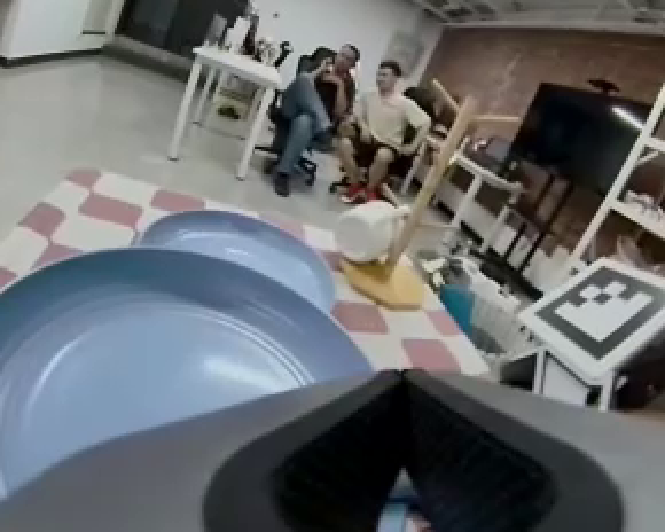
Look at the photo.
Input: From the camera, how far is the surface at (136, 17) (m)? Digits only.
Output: 4.09
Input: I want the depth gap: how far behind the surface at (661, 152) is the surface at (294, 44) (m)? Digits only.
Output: 3.31
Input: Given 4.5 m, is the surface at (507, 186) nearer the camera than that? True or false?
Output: true
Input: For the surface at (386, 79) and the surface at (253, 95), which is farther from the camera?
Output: surface at (253, 95)
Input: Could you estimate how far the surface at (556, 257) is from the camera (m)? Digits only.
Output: 2.47
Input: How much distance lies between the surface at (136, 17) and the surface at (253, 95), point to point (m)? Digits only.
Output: 2.55
